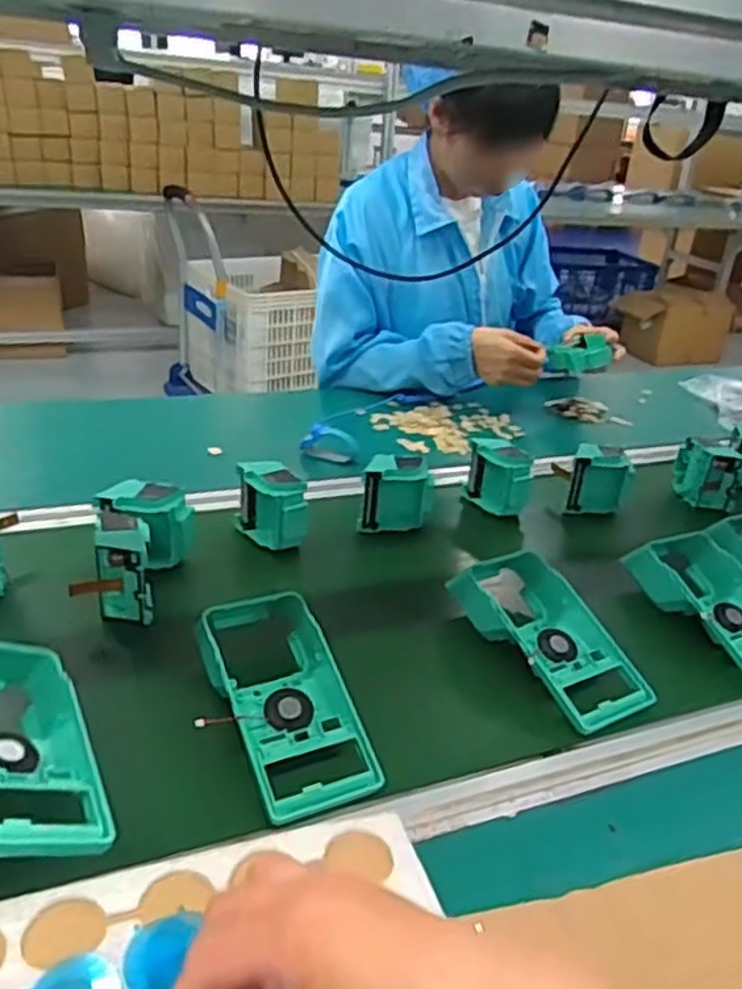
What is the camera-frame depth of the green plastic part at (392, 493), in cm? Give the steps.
Edges: (396, 454), (396, 532)
Real size across the view ≈ 8.4 cm
Size in pixels = 532 - 454 = 78 px
Focal length ≈ 790 px
Depth = focal length × real size / size in pixels = 790 × 8.4 / 78 = 85.1 cm
